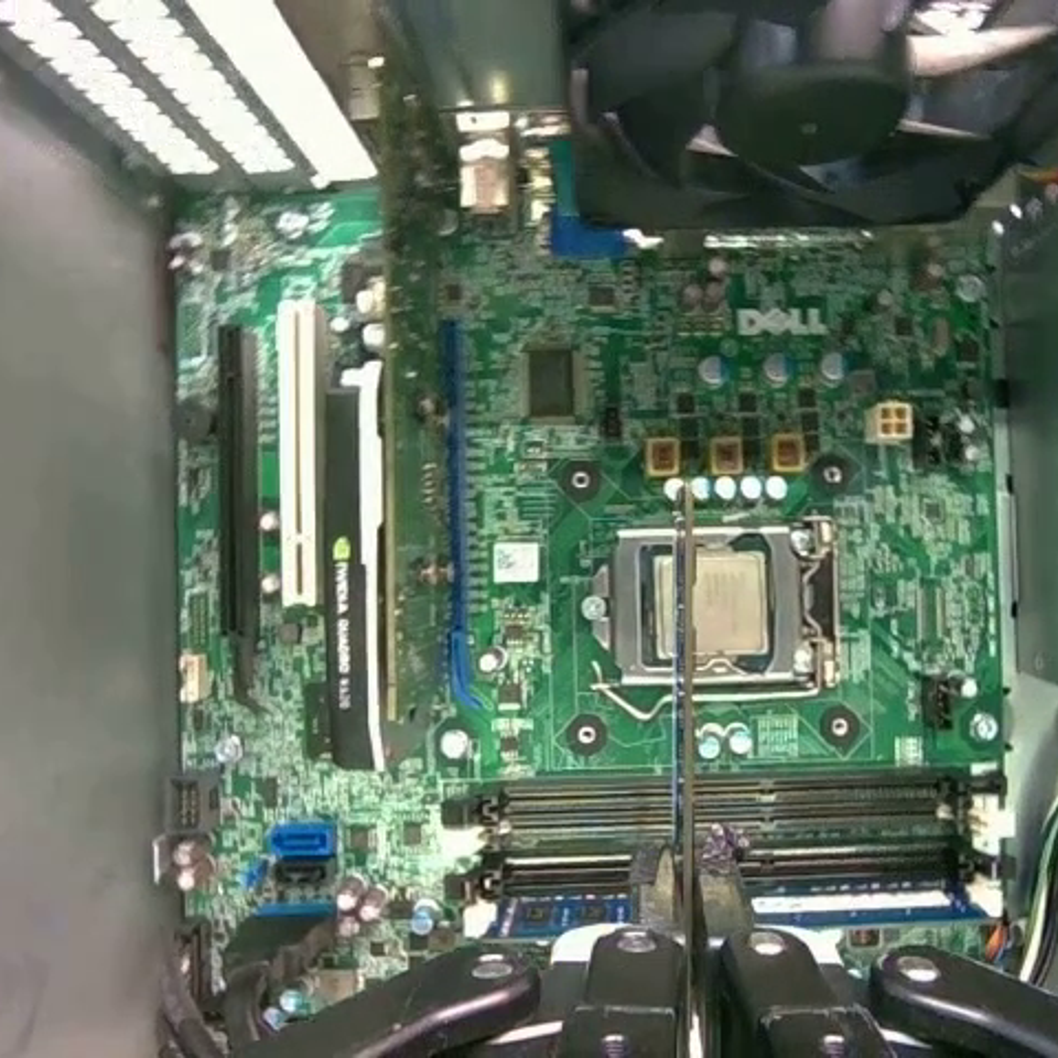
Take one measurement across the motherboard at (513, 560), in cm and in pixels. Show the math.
Physical span ≈ 24.4 cm
Opposite edges: (178, 551), (998, 573)
Apparent span = sqrt((998 - 178)^2 + (573 - 551)^2) = 820 px
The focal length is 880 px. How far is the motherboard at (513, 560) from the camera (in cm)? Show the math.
Depth = focal length * physical span / apparent span = 880 * 24.4 / 820 = 26.2 cm
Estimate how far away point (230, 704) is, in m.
0.26
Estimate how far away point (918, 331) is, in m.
0.26
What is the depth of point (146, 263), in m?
0.25
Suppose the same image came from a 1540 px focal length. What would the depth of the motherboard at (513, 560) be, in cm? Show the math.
Depth = focal length * physical span / apparent span = 1540 * 24.4 / 820 = 45.8 cm
